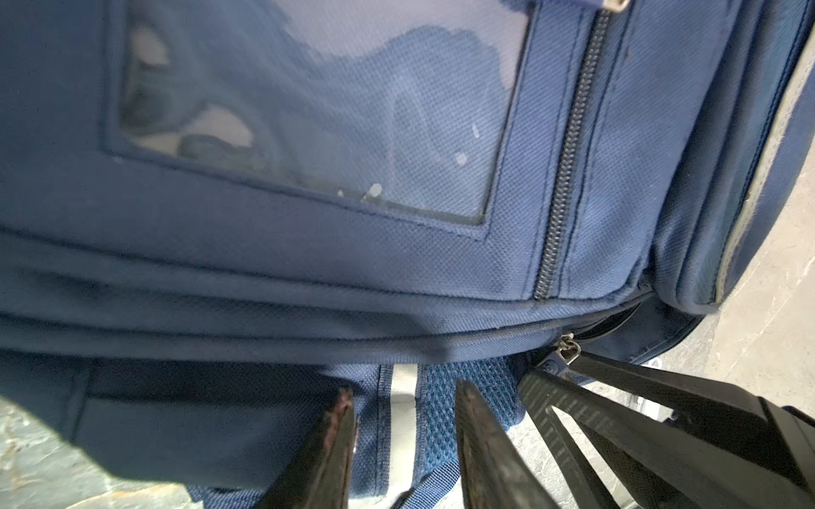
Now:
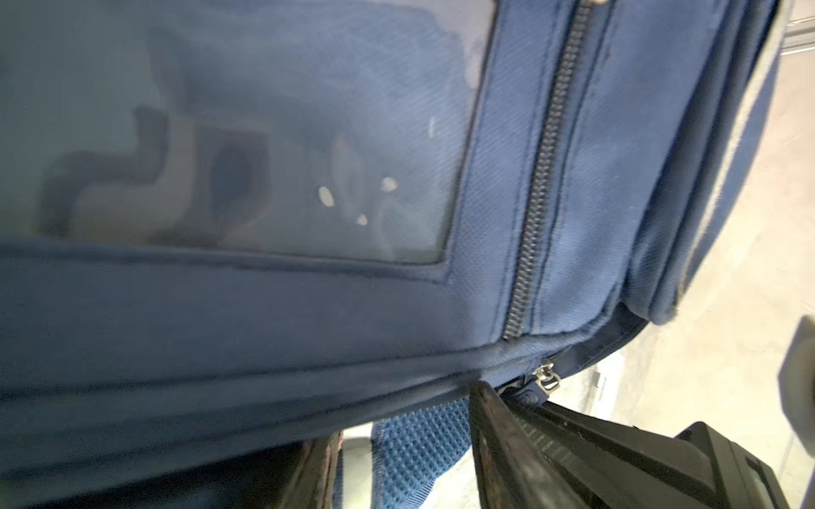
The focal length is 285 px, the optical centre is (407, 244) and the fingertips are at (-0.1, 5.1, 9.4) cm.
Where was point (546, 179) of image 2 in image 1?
[572, 160]
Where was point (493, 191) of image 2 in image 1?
[526, 167]
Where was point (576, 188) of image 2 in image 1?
[600, 169]
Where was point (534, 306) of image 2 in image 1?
[562, 272]
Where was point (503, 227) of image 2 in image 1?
[534, 198]
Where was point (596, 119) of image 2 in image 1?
[617, 109]
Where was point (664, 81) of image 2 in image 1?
[681, 74]
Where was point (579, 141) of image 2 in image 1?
[602, 128]
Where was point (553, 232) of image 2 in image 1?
[579, 207]
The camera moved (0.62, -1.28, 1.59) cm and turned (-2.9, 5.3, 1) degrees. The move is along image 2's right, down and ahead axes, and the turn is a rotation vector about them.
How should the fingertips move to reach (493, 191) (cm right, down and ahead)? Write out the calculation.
Same point in image 1: (526, 167)
Lens distortion: small, but non-square pixels can throw off triangulation
Depth by eye ≈ 7.5 cm
Right of the camera = (x − centre x) × depth ÷ focal length = (493 − 407) × 7.5 ÷ 285 = 2.3 cm
Down from the camera = (y − centre y) × depth ÷ focal length = (191 − 244) × 7.5 ÷ 285 = -1.4 cm
From the fingertips = (right, down, depth) − fingertips = (2.3, -1.4, 7.5) − (-0.1, 5.1, 9.4) = (2.4, -6.5, -1.9) cm
Between the fingers? no
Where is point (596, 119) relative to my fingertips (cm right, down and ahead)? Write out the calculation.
Same point in image 1: (617, 109)
Lens distortion: small, but non-square pixels can throw off triangulation
Depth by eye ≈ 7.6 cm
Right of the camera ≈ 5.1 cm
Down from the camera ≈ -3.1 cm
From the fingertips = (right, down, depth) − fingertips = (5.1, -3.1, 7.6) − (-0.1, 5.1, 9.4) = (5.2, -8.2, -1.8) cm
Between the fingers? no
